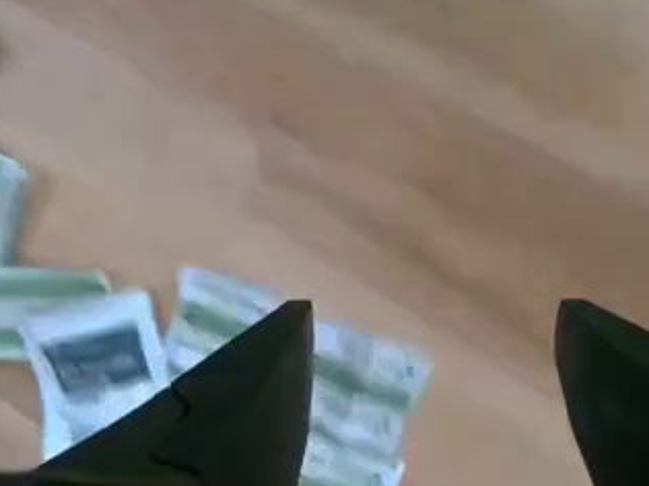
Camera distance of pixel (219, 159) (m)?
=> Looks like 0.223 m.
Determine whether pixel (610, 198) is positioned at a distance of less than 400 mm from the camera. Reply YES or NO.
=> YES
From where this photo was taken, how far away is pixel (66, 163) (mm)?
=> Its depth is about 238 mm.
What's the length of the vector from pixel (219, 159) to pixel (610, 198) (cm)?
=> About 12.5 cm, straight-line.
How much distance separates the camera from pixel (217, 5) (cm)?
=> The camera is 21.7 cm from pixel (217, 5).
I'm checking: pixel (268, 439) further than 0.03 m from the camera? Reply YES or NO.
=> YES
